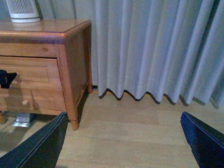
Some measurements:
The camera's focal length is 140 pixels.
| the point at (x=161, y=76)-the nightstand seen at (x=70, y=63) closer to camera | nightstand seen at (x=70, y=63) |
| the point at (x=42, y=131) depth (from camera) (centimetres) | 7.7 |
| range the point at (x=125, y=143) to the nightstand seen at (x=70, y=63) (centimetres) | 46.6 |
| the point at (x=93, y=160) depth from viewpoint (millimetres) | 617 |
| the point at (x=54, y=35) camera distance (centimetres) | 45.1 |
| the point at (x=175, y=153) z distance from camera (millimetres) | 645 |
